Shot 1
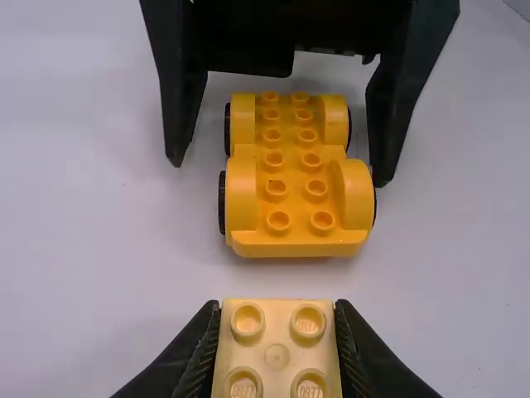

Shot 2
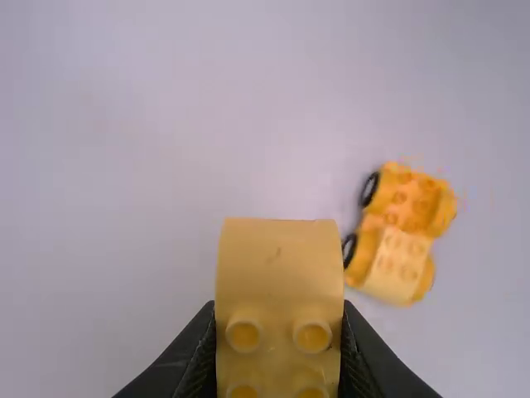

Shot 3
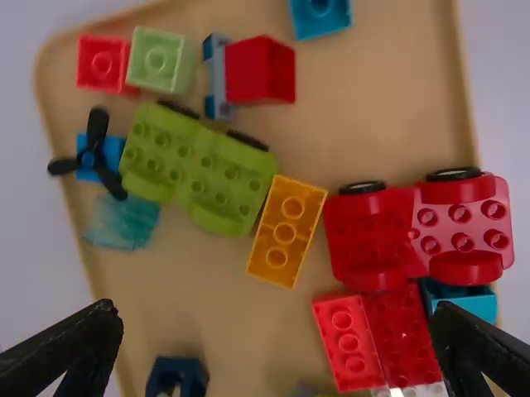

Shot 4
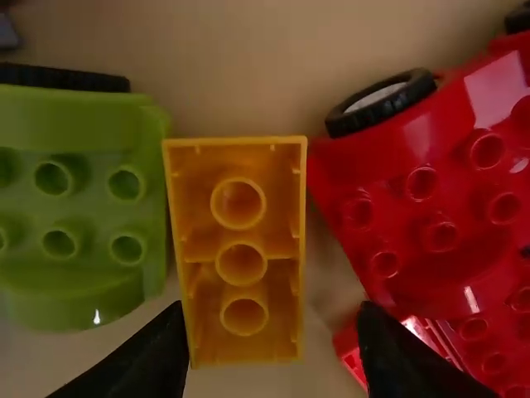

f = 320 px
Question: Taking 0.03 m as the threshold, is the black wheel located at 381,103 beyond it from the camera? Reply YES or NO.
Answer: YES

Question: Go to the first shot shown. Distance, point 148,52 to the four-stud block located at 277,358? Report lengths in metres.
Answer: about 0.237 m

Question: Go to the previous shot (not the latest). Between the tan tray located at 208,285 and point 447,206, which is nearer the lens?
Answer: point 447,206

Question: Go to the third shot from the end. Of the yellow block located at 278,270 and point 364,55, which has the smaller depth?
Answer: the yellow block located at 278,270

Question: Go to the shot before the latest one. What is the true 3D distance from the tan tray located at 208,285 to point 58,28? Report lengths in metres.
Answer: about 0.211 m

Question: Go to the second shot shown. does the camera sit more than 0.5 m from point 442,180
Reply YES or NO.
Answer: NO

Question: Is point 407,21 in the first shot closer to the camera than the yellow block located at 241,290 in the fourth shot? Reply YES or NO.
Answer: NO

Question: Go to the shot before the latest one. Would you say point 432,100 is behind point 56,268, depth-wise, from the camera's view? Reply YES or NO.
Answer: NO

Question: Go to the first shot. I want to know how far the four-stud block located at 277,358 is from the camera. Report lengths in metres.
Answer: about 0.084 m

